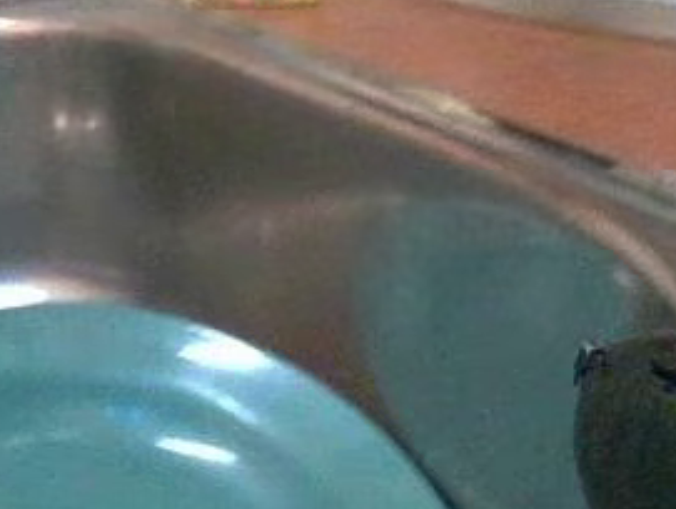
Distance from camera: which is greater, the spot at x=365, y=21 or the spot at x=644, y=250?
The spot at x=365, y=21.

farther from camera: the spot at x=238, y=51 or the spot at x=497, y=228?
The spot at x=238, y=51.

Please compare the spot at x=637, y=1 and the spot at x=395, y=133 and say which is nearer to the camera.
The spot at x=395, y=133.

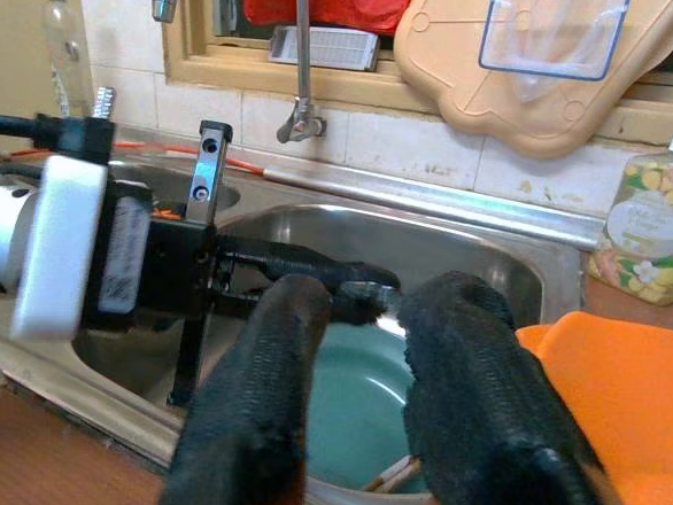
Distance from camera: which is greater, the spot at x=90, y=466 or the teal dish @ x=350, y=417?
The teal dish @ x=350, y=417.

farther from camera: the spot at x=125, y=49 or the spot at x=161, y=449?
The spot at x=125, y=49.

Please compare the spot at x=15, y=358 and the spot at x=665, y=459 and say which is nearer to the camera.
The spot at x=665, y=459.

